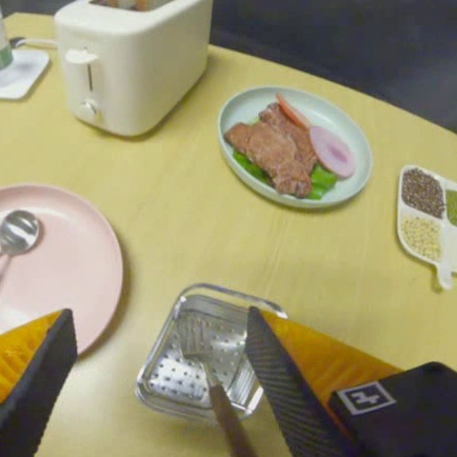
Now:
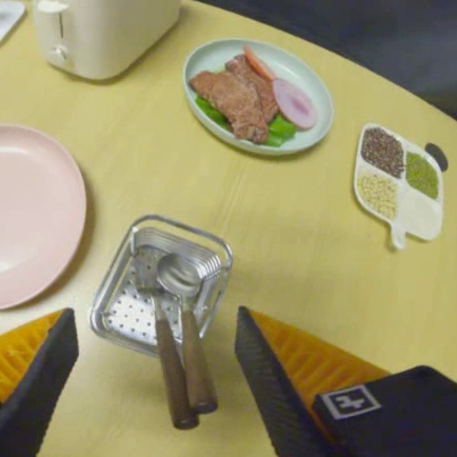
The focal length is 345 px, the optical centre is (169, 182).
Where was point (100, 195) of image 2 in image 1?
[137, 257]
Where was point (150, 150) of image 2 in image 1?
[188, 207]
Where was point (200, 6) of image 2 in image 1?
[227, 53]
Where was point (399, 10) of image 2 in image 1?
[422, 41]
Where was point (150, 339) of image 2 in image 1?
[194, 400]
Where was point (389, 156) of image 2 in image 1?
[429, 196]
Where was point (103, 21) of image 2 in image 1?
[134, 73]
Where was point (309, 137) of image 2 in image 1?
[349, 186]
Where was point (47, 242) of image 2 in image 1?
[84, 307]
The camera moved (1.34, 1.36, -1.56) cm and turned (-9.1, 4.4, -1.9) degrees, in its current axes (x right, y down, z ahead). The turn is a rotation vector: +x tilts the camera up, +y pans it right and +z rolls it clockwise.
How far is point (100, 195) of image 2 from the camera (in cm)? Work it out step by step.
In image 1: (137, 257)
Lens distortion: too large to triangulate
Depth by eye ≈ 35.6 cm
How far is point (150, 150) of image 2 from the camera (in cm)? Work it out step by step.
In image 1: (188, 207)
Lens distortion: too large to triangulate
Depth by eye ≈ 38.7 cm
